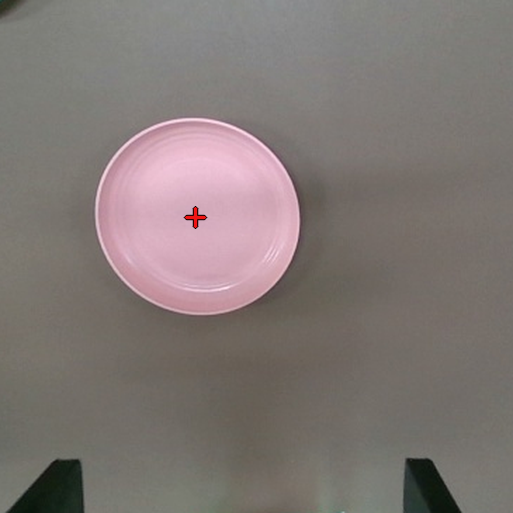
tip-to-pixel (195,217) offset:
7 centimetres to the left, 8 centimetres up, 39 centimetres forward
